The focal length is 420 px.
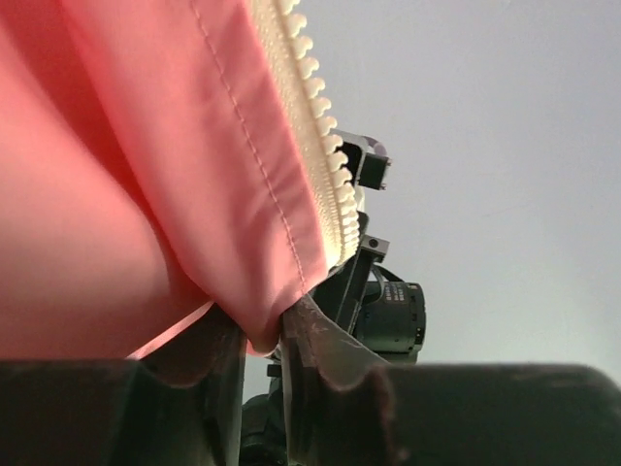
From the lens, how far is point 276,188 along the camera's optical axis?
106 millimetres

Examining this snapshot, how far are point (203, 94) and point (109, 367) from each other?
0.074 m

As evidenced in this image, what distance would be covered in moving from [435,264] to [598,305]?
11.11 inches

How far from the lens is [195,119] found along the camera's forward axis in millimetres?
94

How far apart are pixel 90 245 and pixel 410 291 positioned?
0.268 m

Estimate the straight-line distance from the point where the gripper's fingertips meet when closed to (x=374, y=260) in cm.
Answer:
13.7

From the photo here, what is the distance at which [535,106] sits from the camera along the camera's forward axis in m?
0.624

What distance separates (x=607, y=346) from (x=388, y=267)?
1.344 feet

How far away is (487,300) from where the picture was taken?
71.5 centimetres

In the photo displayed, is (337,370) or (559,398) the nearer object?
(559,398)

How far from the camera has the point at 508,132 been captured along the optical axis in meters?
0.634

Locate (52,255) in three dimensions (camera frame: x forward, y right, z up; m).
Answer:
(0.100, -0.065, -0.006)

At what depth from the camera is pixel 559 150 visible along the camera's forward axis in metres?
0.642

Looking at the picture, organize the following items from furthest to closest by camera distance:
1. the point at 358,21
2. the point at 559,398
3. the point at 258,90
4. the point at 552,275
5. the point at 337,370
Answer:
1. the point at 552,275
2. the point at 358,21
3. the point at 258,90
4. the point at 337,370
5. the point at 559,398

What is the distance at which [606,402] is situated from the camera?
3.3 centimetres

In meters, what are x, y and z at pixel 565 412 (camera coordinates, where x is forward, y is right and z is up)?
(0.032, 0.019, -0.013)

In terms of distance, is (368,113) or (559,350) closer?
(368,113)

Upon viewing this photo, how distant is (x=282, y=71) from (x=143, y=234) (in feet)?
0.182

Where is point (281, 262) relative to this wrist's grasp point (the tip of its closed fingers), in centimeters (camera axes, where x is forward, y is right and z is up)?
(-3.5, 0.8, 1.2)

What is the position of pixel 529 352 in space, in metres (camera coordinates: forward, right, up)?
(0.752, 0.377, -0.208)

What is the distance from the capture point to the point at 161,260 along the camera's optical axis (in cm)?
11.3

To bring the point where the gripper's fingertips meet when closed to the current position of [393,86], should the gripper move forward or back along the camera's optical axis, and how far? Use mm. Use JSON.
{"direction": "forward", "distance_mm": 466}

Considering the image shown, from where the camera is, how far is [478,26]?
595 mm

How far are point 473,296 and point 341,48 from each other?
446 mm

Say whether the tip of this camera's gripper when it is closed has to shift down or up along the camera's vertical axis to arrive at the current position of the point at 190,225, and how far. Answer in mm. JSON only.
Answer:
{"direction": "up", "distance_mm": 22}

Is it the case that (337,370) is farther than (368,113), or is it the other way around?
(368,113)

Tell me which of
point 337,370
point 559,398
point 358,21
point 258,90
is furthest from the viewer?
point 358,21
